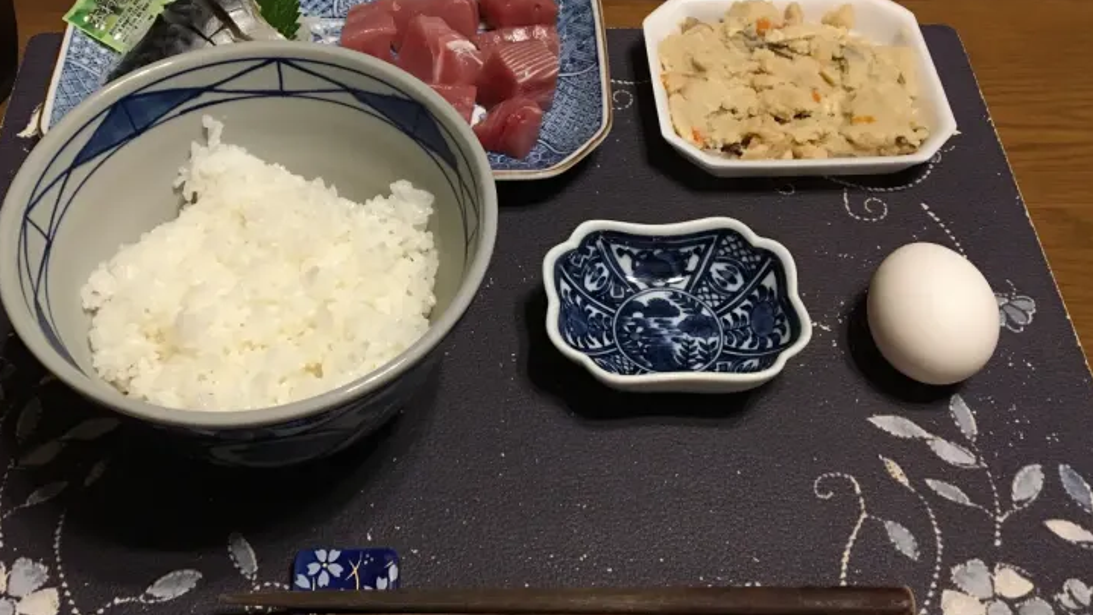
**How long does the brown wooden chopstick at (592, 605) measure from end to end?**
8.2 inches

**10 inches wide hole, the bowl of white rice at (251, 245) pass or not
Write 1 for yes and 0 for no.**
1

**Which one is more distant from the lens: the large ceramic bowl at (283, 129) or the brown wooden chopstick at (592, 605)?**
The large ceramic bowl

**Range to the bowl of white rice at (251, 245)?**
17.3 inches

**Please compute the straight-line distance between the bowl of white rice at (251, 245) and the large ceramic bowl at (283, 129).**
1.9 inches

